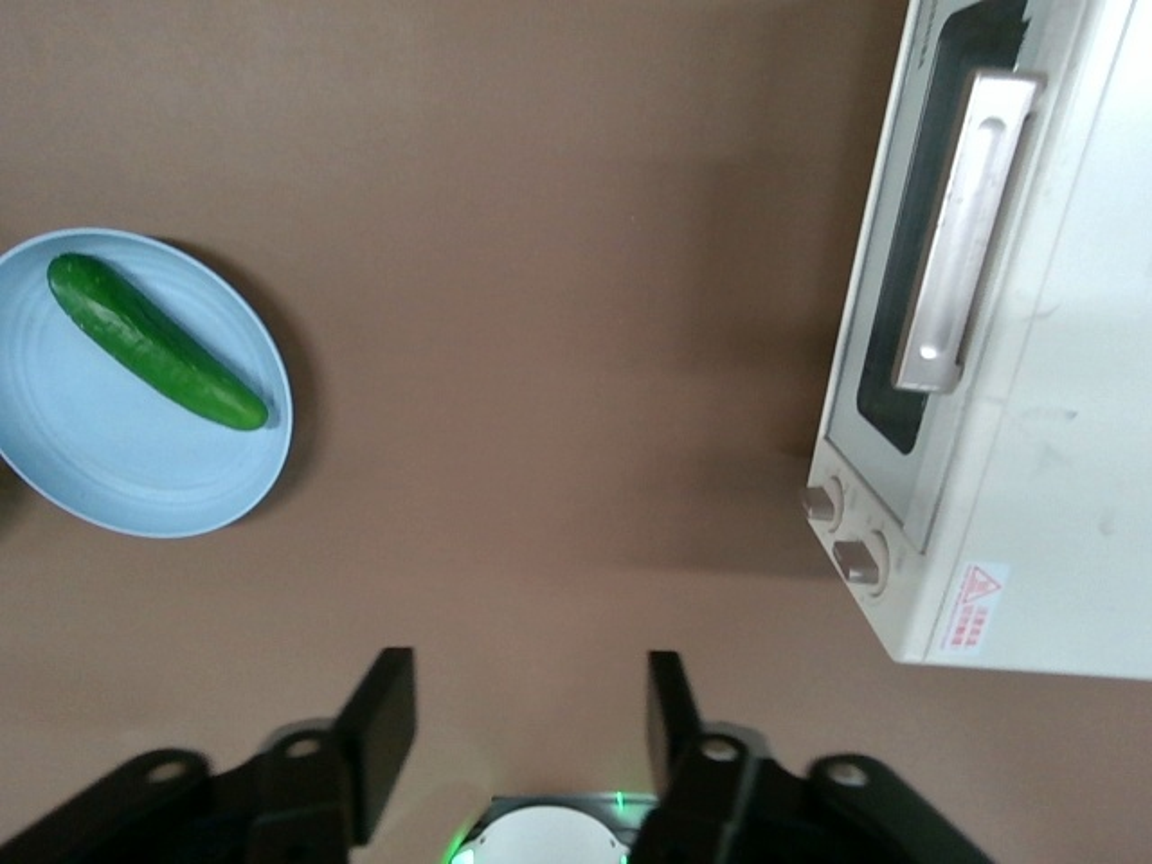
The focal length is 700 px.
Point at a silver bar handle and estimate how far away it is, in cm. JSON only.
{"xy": [1001, 94], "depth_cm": 27.6}
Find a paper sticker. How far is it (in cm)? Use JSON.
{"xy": [981, 580], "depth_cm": 33.2}
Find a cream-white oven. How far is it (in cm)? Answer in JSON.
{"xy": [978, 499], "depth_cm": 31.8}
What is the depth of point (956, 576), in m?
0.332
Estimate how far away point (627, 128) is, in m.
0.451
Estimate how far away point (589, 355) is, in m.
0.503
